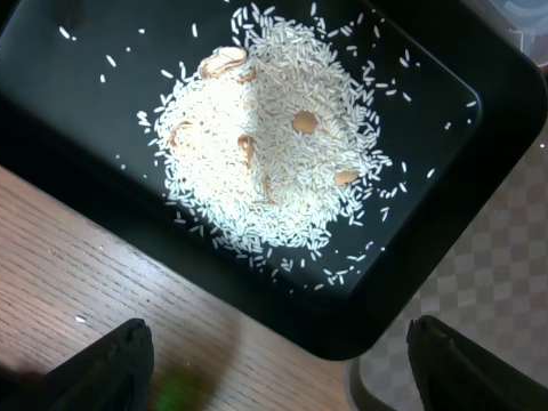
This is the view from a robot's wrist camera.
What's the depth of the spot at pixel (65, 292) in this frame? Use millimetres. No need to be exact. 231 mm
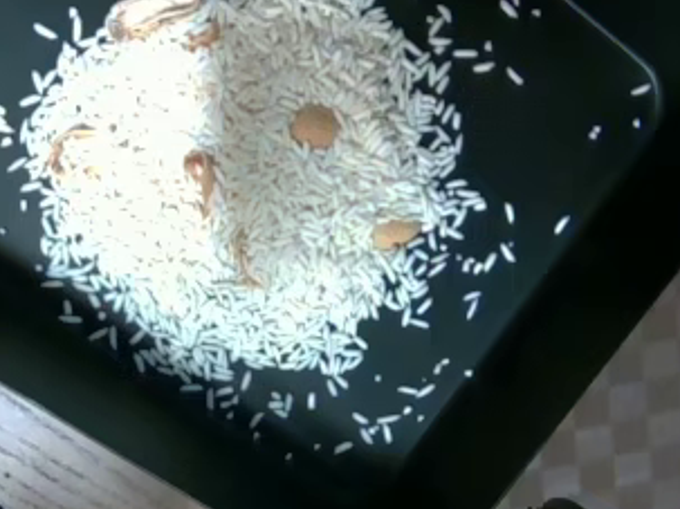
What's the depth of the spot at pixel (631, 23) in this frame? Use millimetres. No need to be exact. 223 mm
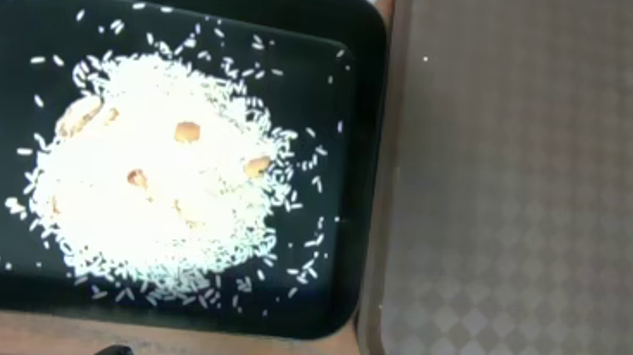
What's the depth of the spot at pixel (361, 102) in this frame? Use millimetres. No need to be exact. 330 mm
